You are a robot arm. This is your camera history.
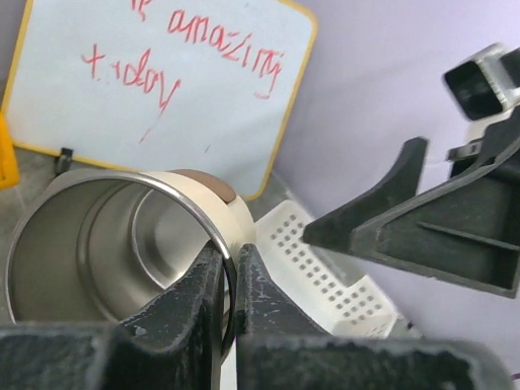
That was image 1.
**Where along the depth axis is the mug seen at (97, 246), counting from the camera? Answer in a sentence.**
The z-distance from the camera to the mug seen at (97, 246) is 16.9 cm.

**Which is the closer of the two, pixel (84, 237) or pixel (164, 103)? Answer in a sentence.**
Of pixel (84, 237) and pixel (164, 103), the camera is closer to pixel (84, 237).

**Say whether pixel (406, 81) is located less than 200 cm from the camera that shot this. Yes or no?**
yes

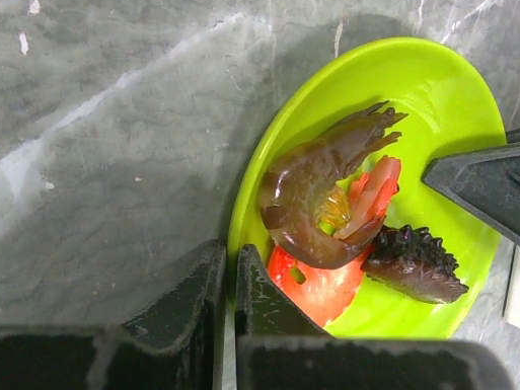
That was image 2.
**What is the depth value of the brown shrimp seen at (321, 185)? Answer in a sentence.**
As far as I can tell, the brown shrimp seen at (321, 185) is 15.0 cm from the camera.

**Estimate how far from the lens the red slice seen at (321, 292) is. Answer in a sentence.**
The distance between the lens and the red slice seen at (321, 292) is 16.2 cm.

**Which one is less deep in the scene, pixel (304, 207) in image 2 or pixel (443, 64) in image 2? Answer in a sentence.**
Out of pixel (304, 207) in image 2 and pixel (443, 64) in image 2, closest to the camera is pixel (304, 207) in image 2.

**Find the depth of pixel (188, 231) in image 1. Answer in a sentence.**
Pixel (188, 231) in image 1 appears at a camera distance of 18.4 cm.

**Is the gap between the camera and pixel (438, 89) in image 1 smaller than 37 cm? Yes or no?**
no

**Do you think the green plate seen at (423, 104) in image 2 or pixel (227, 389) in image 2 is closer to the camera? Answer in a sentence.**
Depth-wise, of the green plate seen at (423, 104) in image 2 and pixel (227, 389) in image 2, the nearer is pixel (227, 389) in image 2.

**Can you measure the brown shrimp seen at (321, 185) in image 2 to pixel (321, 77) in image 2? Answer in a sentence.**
The brown shrimp seen at (321, 185) in image 2 and pixel (321, 77) in image 2 are 3.6 cm apart.

